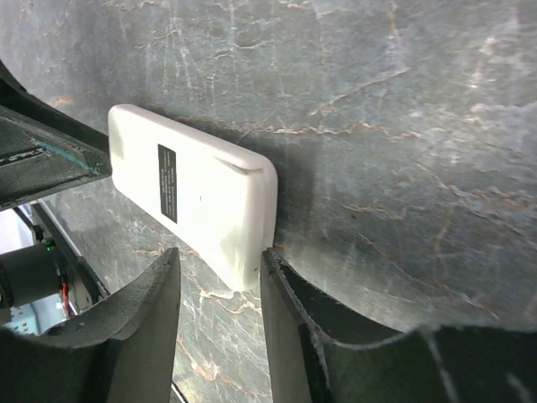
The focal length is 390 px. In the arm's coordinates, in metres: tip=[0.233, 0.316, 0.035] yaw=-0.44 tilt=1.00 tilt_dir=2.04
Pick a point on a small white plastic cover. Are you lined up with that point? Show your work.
Small white plastic cover: at (201, 182)
Spot straight below the gripper: (236, 249)
Offset right in the image ≈ -0.024 m
Offset up in the image ≈ 0.022 m
Image right, in the arm's axes = (cos(yaw), sin(yaw)) = (cos(-0.44), sin(-0.44)) = (0.905, -0.426)
Image up, in the arm's axes = (-sin(yaw), cos(yaw)) = (0.426, 0.905)
Move = offset right * image right + offset up * image up = -0.024 * (0.905, -0.426) + 0.022 * (0.426, 0.905) = (-0.012, 0.030) m
Goal = tip + move = (0.233, 0.316) + (-0.012, 0.030) = (0.221, 0.346) m
Length of the move = sqrt((-0.012)^2 + 0.030^2) = 0.032 m
Lined up (within 0.02 m)? 0.032 >= 0.02, so no
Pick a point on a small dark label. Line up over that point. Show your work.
Small dark label: at (166, 155)
Spot straight below the gripper: (236, 249)
Offset right in the image ≈ -0.050 m
Offset up in the image ≈ 0.029 m
Image right, in the arm's axes = (cos(yaw), sin(yaw)) = (cos(-0.44), sin(-0.44)) = (0.905, -0.426)
Image up, in the arm's axes = (-sin(yaw), cos(yaw)) = (0.426, 0.905)
Move = offset right * image right + offset up * image up = -0.050 * (0.905, -0.426) + 0.029 * (0.426, 0.905) = (-0.033, 0.048) m
Goal = tip + move = (0.233, 0.316) + (-0.033, 0.048) = (0.200, 0.364) m
Length of the move = sqrt((-0.033)^2 + 0.048^2) = 0.058 m
Lined up before moving (within 0.02 m)? 0.058 >= 0.02, so no
